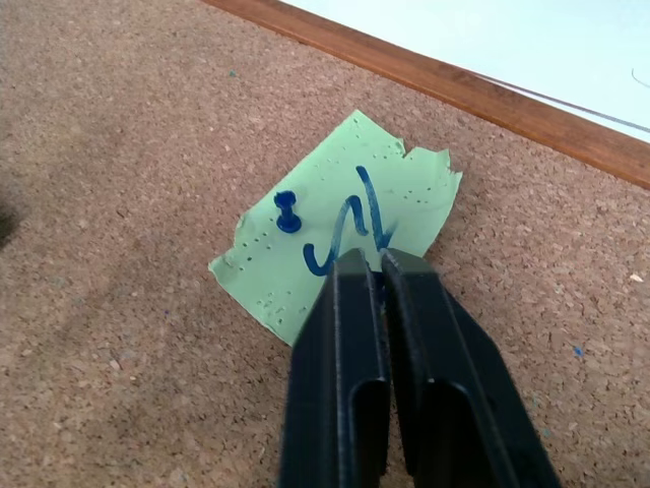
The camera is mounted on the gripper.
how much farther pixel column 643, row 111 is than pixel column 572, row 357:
5.7 cm
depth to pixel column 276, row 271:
11.5 cm
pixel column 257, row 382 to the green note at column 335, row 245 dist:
4.4 cm
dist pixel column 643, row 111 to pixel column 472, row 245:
10.7 cm
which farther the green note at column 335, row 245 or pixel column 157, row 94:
Pixel column 157, row 94
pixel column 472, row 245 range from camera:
11.9 cm
